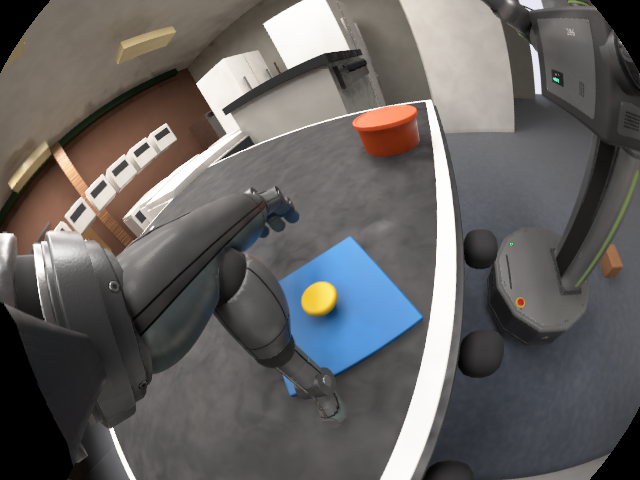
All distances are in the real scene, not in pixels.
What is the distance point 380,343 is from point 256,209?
14.1cm

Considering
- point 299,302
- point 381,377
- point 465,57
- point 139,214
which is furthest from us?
point 139,214

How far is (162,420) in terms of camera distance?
16.8 cm

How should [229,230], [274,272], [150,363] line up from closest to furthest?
1. [150,363]
2. [229,230]
3. [274,272]

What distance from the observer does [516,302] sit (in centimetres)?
61.1

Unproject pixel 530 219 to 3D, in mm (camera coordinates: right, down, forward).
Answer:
(1493, -145, 1023)

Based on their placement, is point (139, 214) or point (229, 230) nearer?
point (229, 230)

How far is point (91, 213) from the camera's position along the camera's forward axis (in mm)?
1855

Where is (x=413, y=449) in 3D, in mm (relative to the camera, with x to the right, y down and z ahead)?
(68, 152, 94)

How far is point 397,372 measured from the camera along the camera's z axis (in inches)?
5.71

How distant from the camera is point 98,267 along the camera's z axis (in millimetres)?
37

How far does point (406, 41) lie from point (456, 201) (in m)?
4.519

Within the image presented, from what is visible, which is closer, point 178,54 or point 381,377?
point 381,377

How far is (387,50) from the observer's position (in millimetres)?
2875

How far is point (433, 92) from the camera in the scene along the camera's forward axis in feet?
6.208

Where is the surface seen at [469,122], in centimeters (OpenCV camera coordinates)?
(183.3, -144.0, 195.0)

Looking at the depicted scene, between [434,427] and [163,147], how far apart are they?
421.5cm

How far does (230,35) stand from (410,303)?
20.675ft

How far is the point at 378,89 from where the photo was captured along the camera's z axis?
2941mm

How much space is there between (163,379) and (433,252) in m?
0.407

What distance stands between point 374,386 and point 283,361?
9.1 centimetres

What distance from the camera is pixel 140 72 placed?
250.5cm

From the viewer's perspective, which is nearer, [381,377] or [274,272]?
[381,377]
